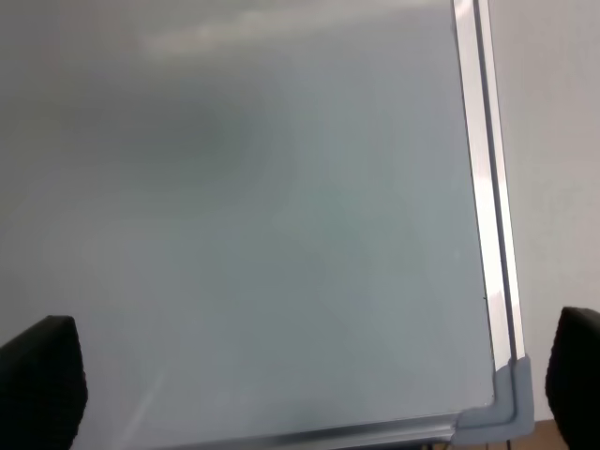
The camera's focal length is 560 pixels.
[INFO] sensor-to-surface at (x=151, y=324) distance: 33.8 centimeters.
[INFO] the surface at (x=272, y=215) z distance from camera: 31.9 centimeters.
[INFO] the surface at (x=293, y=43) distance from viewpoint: 30.3 centimeters.
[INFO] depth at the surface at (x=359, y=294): 32.1 centimeters.
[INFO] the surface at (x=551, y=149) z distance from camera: 30.3 centimeters.
